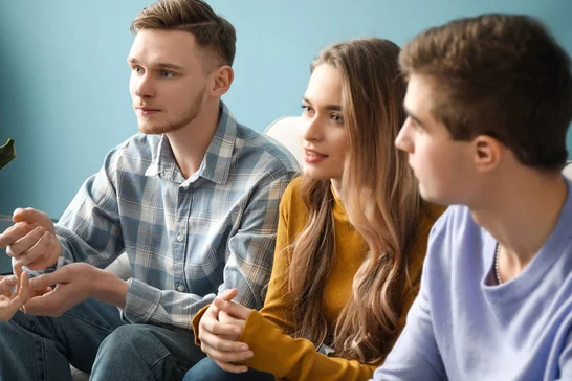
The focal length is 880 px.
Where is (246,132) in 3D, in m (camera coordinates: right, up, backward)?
(-0.09, 0.14, -2.09)

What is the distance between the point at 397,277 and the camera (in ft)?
5.31

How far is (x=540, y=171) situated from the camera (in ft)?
3.72

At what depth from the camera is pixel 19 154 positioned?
3.56 meters

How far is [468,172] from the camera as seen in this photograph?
1151 millimetres

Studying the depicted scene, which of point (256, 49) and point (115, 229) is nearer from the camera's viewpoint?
point (115, 229)

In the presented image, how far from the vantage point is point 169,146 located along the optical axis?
6.90 feet

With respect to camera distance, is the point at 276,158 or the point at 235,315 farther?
the point at 276,158

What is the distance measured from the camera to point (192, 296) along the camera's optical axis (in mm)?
1920

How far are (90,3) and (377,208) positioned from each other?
1981 millimetres

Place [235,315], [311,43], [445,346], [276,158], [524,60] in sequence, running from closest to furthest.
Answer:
[524,60], [445,346], [235,315], [276,158], [311,43]

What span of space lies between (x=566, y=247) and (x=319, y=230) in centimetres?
66

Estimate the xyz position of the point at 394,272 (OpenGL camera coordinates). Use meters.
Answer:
(0.20, -0.15, -1.61)

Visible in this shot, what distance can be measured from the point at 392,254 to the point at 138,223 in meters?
0.73

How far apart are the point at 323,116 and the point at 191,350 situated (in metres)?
0.57

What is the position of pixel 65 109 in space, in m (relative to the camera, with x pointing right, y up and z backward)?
(-0.85, 0.31, -3.41)

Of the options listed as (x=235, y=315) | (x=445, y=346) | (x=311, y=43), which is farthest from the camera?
(x=311, y=43)

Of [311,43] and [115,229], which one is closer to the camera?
[115,229]

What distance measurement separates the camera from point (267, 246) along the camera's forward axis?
190 cm

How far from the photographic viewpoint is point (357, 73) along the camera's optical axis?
1.64 meters

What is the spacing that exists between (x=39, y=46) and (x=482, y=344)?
2618 mm

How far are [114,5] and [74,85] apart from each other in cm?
37

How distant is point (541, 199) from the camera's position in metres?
1.15
